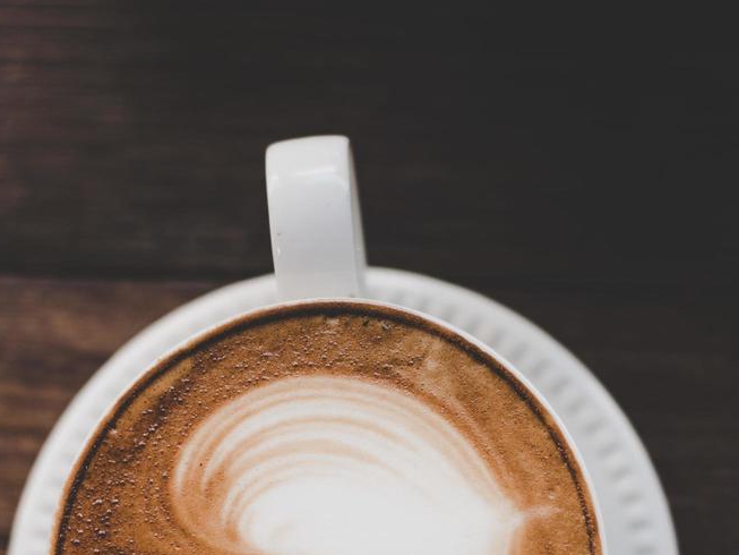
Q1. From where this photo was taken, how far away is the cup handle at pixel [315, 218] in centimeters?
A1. 22.0 cm

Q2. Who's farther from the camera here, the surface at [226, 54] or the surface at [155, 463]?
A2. the surface at [226, 54]

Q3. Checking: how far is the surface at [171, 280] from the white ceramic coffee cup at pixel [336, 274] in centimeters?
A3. 7.2 cm

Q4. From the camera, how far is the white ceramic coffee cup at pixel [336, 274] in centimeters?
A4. 22.6 cm

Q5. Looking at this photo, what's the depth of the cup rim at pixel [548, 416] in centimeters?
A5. 22.1 cm

